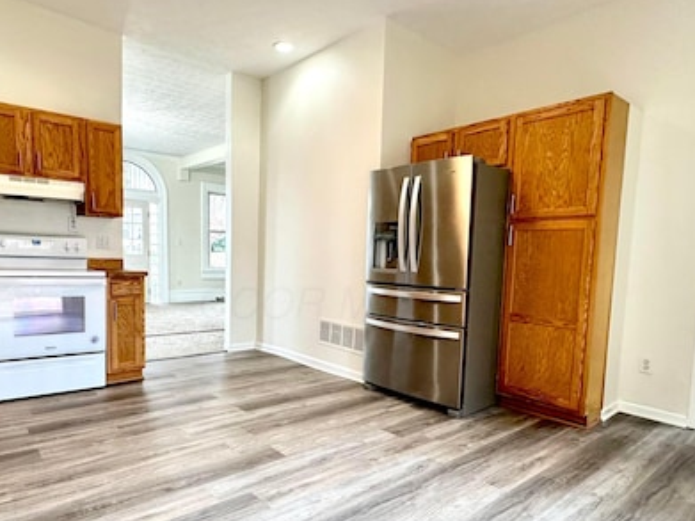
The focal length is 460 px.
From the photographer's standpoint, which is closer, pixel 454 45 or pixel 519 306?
pixel 519 306

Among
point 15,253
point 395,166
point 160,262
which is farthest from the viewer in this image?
point 160,262

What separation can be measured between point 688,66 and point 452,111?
1799mm

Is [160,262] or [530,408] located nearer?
[530,408]

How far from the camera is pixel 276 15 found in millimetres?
3919

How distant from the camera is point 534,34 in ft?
13.6

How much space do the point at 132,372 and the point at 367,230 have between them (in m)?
2.33

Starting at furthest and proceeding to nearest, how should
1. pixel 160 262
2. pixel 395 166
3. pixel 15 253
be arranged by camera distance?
pixel 160 262 > pixel 395 166 > pixel 15 253

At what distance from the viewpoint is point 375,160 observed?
399 cm

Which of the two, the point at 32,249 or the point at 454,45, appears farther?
the point at 454,45

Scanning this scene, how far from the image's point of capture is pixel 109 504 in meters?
1.86

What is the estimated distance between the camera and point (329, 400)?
3.45 metres

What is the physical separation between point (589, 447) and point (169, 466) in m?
2.46

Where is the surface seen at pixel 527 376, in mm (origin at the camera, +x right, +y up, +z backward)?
(1296, -865, -3398)

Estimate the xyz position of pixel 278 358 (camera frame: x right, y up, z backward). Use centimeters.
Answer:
(-77, -108, -485)

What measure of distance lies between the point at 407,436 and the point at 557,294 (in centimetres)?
145

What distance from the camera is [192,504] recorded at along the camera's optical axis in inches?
75.2

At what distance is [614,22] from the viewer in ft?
12.1

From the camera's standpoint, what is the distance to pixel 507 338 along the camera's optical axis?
11.6 ft

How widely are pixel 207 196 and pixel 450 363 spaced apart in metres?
7.75

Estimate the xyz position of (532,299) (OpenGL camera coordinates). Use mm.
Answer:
(1320, -306, -3420)

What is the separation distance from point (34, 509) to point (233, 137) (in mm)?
4156

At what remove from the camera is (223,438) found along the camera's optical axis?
263 centimetres
